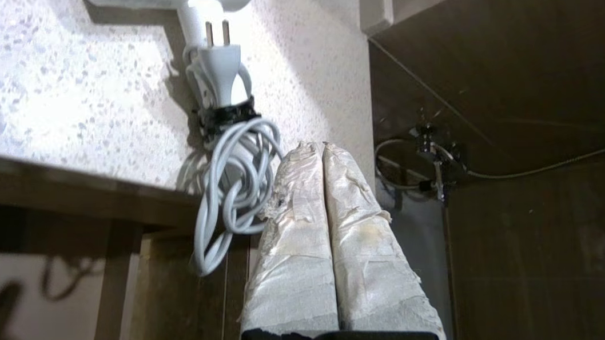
Q: Is the camera closer to the spot at pixel (251, 70) than to the speckled countertop at pixel (35, 96)?
A: nope
Q: Can you estimate how far the speckled countertop at pixel (35, 96) is from the spot at pixel (251, 70) in millimeters?
A: 180
Q: Distance of the spot at pixel (112, 129) from the lens in millimeters?
A: 233
Q: What's the depth to the spot at pixel (275, 37) in millimeters?
A: 376
Q: Tell me the distance between the camera and the spot at pixel (134, 11). Measure in millimeters.
A: 262
Q: How far apart, point to point, are the spot at pixel (134, 11) and the spot at pixel (275, 37) in millimeters?
A: 149
